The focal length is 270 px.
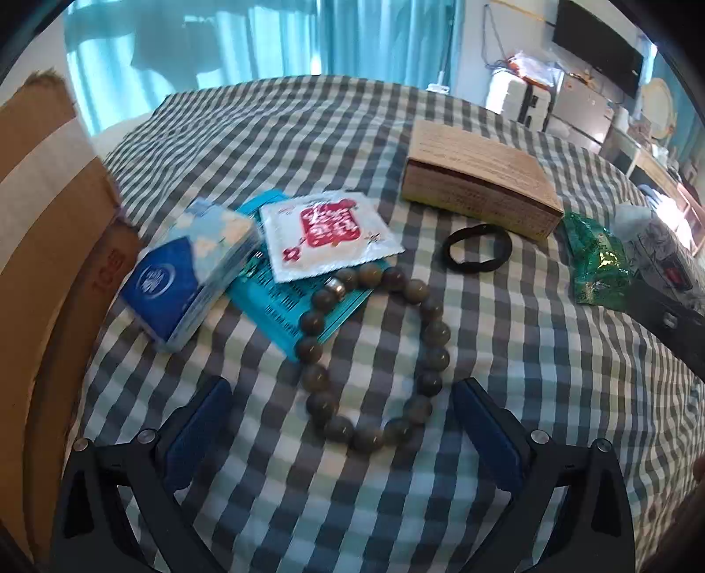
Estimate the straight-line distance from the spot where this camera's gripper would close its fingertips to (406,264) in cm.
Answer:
6.4

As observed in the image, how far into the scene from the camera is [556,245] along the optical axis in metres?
0.142

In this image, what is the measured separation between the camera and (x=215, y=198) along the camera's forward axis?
16.5 cm

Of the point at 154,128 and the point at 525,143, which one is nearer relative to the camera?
the point at 525,143

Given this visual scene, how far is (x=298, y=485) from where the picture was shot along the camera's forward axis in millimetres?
85

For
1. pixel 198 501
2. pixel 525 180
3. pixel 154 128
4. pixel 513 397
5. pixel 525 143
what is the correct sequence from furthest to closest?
1. pixel 154 128
2. pixel 525 143
3. pixel 525 180
4. pixel 513 397
5. pixel 198 501

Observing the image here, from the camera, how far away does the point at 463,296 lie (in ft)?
0.417

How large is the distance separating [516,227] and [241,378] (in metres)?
0.174

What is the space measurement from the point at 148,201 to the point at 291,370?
185mm

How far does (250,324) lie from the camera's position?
0.119 meters

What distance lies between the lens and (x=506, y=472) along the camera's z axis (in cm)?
5.9

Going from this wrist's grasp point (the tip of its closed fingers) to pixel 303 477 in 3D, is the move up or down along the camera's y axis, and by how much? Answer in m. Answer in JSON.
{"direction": "down", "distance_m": 0.032}

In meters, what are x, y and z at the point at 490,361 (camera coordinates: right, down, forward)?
(0.068, 0.027, 0.109)

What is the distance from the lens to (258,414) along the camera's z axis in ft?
0.326

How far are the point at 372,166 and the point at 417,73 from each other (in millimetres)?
1829

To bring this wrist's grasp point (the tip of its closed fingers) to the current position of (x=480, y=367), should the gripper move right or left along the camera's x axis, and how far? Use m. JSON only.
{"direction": "right", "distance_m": 0.062}

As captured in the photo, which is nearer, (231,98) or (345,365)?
(345,365)

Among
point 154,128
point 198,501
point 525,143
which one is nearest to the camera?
point 198,501

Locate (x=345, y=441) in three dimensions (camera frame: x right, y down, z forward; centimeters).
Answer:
(0.1, 5.4, 9.5)

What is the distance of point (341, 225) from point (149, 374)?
12.4 centimetres

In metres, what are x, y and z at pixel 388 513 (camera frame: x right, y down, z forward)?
(0.017, 0.079, 0.078)

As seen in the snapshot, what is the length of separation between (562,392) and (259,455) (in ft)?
0.458

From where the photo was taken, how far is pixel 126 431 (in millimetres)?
85

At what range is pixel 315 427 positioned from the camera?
0.322ft

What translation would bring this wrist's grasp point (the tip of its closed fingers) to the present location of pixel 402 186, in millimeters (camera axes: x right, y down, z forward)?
(35, -102, 17)

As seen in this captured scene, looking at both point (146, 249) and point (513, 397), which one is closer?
point (513, 397)

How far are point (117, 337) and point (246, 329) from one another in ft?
0.252
